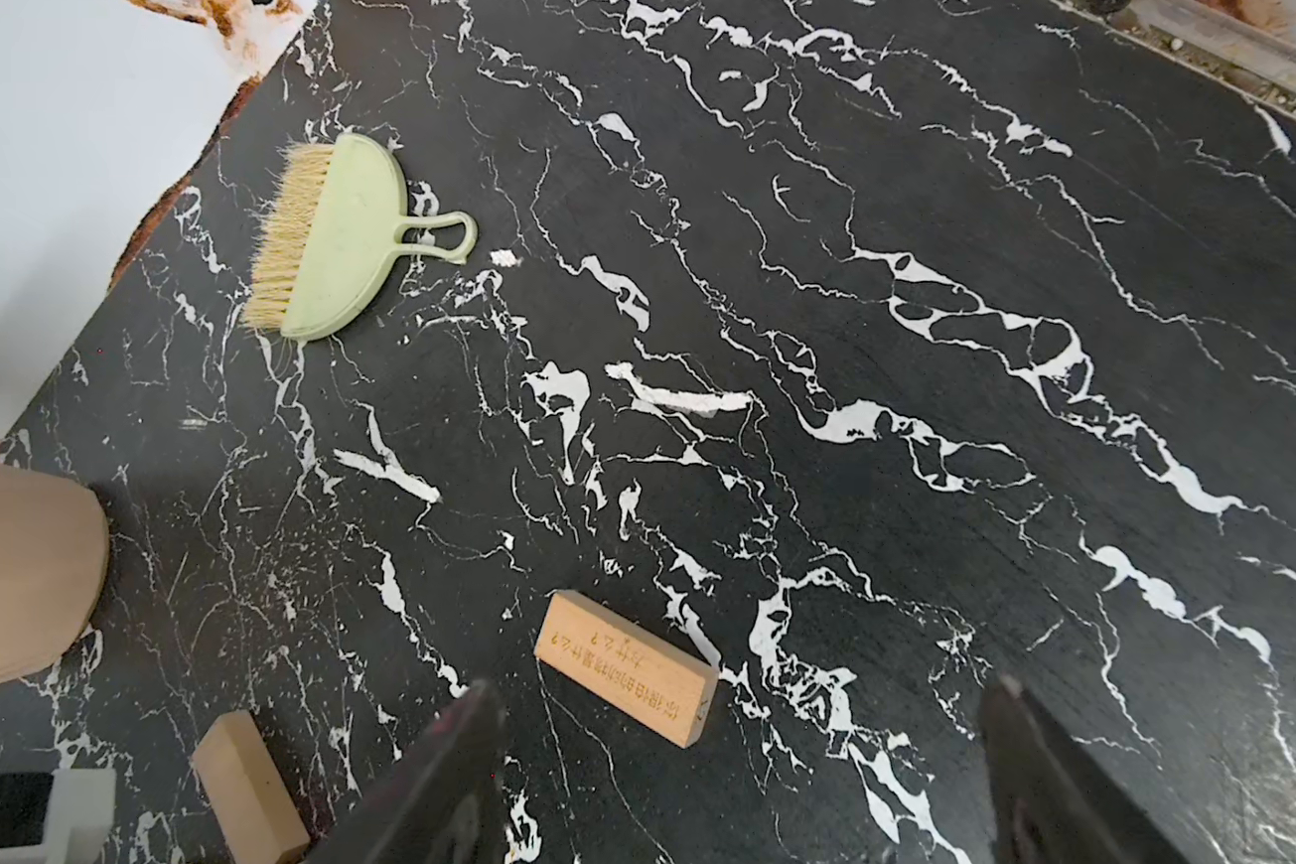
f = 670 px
which of the brush and the printed block does the camera see from farther away
(A) the brush (B) the printed block
Answer: (A)
Actual length of the printed block, please.
(A) 0.078 meters (B) 0.032 meters (C) 0.050 meters
Answer: (A)
What depth does the camera see the black table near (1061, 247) at?
(A) 0.167 meters (B) 0.377 meters (C) 0.566 meters (D) 0.251 meters
Answer: (D)
Checking: how far is the brush near (339, 238) from the black table?
(A) 0.382 meters (B) 0.267 meters
Answer: (A)
